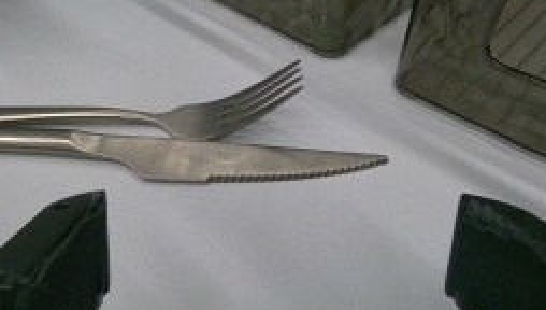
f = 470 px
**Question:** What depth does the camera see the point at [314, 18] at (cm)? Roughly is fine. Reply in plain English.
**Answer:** Maybe 23 centimeters.

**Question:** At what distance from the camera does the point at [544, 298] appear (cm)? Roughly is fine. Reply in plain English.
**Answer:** 7 centimeters.

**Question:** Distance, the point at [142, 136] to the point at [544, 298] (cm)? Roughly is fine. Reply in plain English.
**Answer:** About 16 centimeters, straight-line.

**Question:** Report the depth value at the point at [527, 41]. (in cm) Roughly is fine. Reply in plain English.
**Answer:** Estimated at 25 centimeters.

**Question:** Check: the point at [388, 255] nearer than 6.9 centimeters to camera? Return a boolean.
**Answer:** False

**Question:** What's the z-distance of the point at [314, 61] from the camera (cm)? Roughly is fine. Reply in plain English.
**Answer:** Close to 24 centimeters.

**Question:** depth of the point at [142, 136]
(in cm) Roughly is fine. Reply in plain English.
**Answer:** Its depth is about 19 centimeters.

